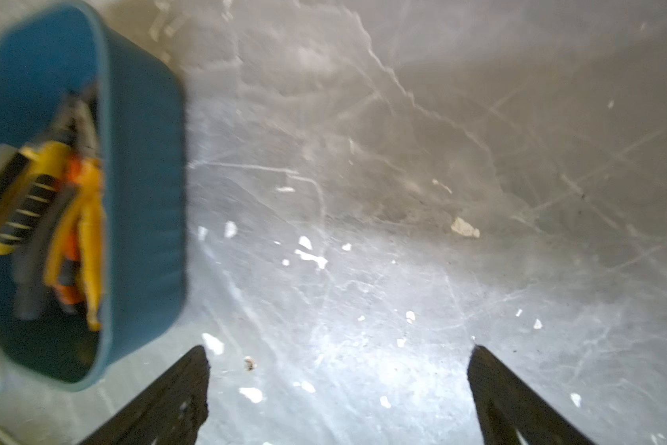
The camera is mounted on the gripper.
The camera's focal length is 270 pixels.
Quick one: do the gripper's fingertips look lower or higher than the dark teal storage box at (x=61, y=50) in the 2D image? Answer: lower
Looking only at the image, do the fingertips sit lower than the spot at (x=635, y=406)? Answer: no
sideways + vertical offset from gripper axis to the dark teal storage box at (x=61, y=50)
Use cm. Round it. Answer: 23 cm left and 10 cm up
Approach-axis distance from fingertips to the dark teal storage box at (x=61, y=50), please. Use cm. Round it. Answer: 19 cm
